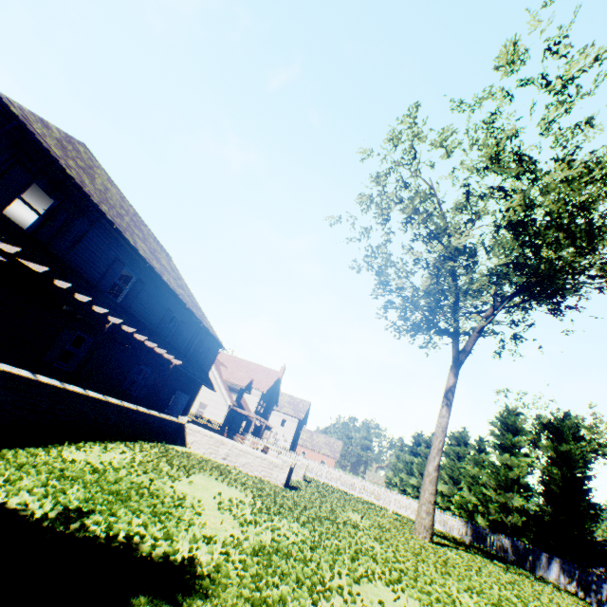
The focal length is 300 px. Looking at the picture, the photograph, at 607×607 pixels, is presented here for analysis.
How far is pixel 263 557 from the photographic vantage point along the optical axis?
17.2 feet

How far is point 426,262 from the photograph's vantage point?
755 inches

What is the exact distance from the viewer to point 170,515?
5578 millimetres

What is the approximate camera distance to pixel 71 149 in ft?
42.3

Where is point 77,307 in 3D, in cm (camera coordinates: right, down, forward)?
(-827, 16, 1109)

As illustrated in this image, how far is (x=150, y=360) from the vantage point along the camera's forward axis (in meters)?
18.0

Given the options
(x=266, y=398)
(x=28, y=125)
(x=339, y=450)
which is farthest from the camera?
(x=339, y=450)

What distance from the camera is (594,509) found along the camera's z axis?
866 inches

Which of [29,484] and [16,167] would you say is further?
[16,167]

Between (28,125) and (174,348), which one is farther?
(174,348)

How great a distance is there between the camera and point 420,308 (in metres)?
15.8

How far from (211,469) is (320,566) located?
5.26 meters

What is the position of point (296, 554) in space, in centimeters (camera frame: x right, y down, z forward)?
(-14, 477, 577)

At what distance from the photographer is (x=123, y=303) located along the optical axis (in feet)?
48.9

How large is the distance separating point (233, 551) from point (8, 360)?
11.0 metres

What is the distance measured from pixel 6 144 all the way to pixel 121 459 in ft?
32.3

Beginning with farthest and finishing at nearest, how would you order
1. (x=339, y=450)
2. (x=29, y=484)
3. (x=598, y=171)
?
(x=339, y=450) > (x=598, y=171) > (x=29, y=484)

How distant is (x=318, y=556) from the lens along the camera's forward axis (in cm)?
622

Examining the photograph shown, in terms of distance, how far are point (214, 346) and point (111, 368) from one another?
1014cm

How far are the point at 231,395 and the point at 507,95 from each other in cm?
3258

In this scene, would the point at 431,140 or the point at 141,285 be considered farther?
the point at 431,140

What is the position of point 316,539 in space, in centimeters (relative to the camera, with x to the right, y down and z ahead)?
(30, 559, 720)

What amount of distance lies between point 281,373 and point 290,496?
37.5m
